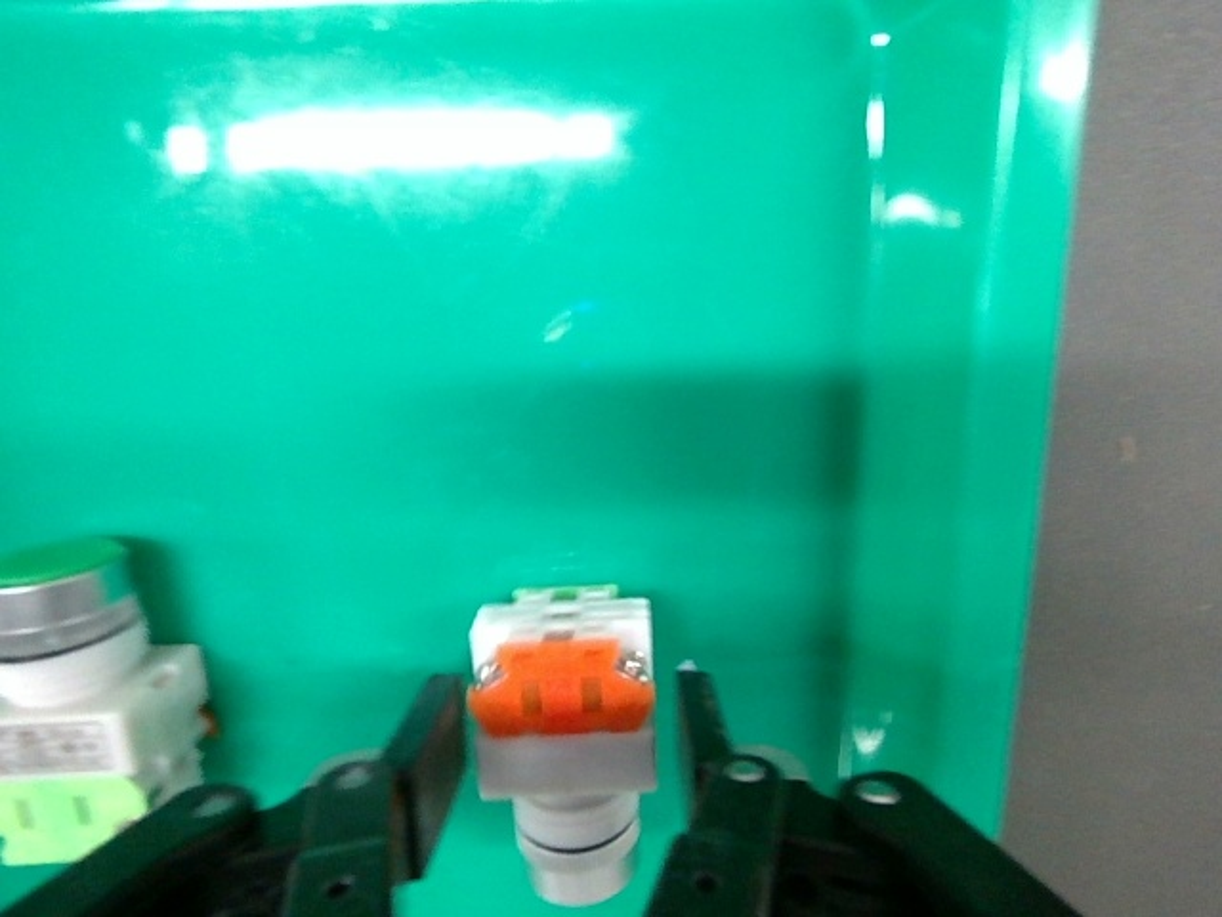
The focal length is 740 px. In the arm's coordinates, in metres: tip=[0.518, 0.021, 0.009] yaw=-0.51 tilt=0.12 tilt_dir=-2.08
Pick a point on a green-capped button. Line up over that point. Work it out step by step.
Green-capped button: at (67, 660)
Spot straight below the gripper: (570, 746)
Offset right in the picture ≈ -0.101 m
Offset up in the picture ≈ 0.027 m
Picture right, in the arm's axes = (cos(yaw), sin(yaw)) = (cos(-0.51), sin(-0.51)) = (0.873, -0.488)
Picture up, in the arm's axes = (-sin(yaw), cos(yaw)) = (0.488, 0.873)
Move = offset right × picture right + offset up × picture up = -0.101 × (0.873, -0.488) + 0.027 × (0.488, 0.873) = (-0.075, 0.073) m
Goal = tip + move = (0.518, 0.021) + (-0.075, 0.073) = (0.443, 0.094) m
Length of the move = √((-0.075)² + 0.073²) = 0.105 m
Already lined up (within 0.02 m)? 0.105 ≥ 0.02, so no
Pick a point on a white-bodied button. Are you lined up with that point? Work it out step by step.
White-bodied button: at (566, 719)
Spot straight below the gripper: (570, 746)
Offset right in the picture ≈ 0.000 m
Offset up in the picture ≈ 0.016 m
Picture right, in the arm's axes = (cos(yaw), sin(yaw)) = (cos(-0.51), sin(-0.51)) = (0.873, -0.488)
Picture up, in the arm's axes = (-sin(yaw), cos(yaw)) = (0.488, 0.873)
Move = offset right × picture right + offset up × picture up = 0.000 × (0.873, -0.488) + 0.016 × (0.488, 0.873) = (0.008, 0.014) m
Goal = tip + move = (0.518, 0.021) + (0.008, 0.014) = (0.526, 0.035) m
Length of the move = √(0.008² + 0.014²) = 0.016 m
Lined up (within 0.02 m)? 0.016 < 0.02, so yes
